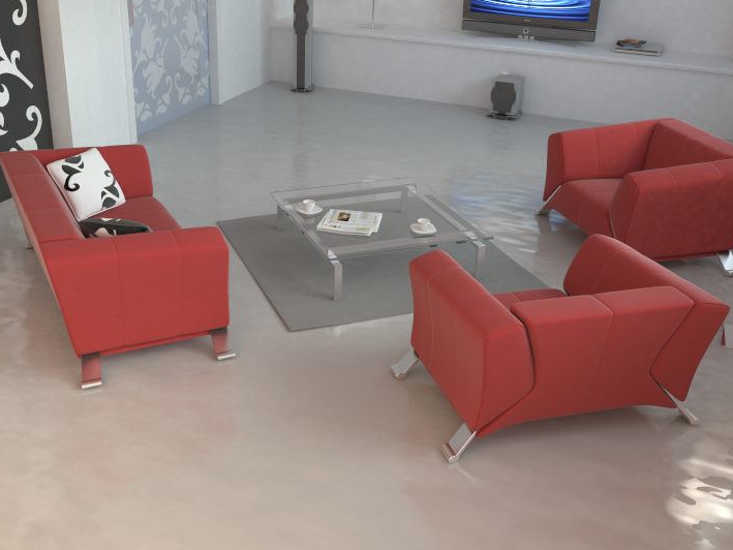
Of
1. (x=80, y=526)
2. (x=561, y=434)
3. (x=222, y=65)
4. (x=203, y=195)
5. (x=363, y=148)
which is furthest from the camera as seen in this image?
(x=222, y=65)

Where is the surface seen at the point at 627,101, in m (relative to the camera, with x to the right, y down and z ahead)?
(2.50, -1.67, 8.99)

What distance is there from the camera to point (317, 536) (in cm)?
365

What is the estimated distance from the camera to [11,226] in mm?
6324

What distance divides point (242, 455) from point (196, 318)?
37.7 inches

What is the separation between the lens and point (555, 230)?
662 centimetres

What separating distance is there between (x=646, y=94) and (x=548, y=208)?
286 cm

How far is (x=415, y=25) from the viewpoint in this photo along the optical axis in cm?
1010

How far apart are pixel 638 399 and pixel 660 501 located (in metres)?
0.52

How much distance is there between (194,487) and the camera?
3.88 m

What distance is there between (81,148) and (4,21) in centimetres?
145

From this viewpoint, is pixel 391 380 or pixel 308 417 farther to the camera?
pixel 391 380

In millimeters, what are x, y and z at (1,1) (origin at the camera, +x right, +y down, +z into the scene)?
(-2588, -1942, 6343)

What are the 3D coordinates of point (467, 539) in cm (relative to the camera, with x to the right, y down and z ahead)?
(40, 105, 368)

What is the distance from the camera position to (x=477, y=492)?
394 cm

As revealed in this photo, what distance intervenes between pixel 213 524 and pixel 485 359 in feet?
4.26

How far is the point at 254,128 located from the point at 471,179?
230 cm

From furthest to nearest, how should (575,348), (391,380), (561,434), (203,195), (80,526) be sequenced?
(203,195), (391,380), (561,434), (575,348), (80,526)

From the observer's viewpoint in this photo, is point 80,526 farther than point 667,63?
No

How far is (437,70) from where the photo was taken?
958cm

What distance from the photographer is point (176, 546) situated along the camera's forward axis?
3554 millimetres

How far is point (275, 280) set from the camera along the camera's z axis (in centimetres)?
569

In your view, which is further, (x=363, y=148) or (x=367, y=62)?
(x=367, y=62)
